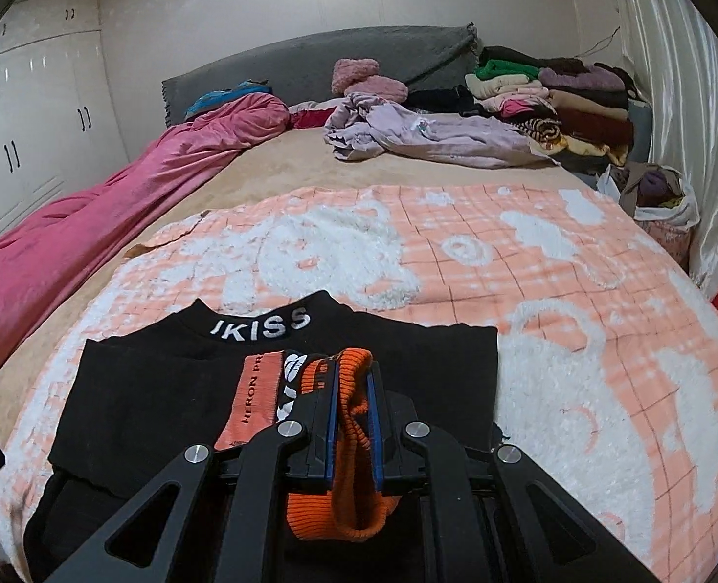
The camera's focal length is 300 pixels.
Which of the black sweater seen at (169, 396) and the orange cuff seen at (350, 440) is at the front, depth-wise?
orange cuff
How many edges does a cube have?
A cube has twelve edges.
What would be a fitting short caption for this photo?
Robot gripper folding clothes on a bed
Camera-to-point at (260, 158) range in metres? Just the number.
0.932
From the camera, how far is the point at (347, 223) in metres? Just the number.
0.417
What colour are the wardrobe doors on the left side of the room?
The wardrobe doors are white.
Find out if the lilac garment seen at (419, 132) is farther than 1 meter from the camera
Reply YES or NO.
NO
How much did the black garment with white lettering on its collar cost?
Can't tell from the photo
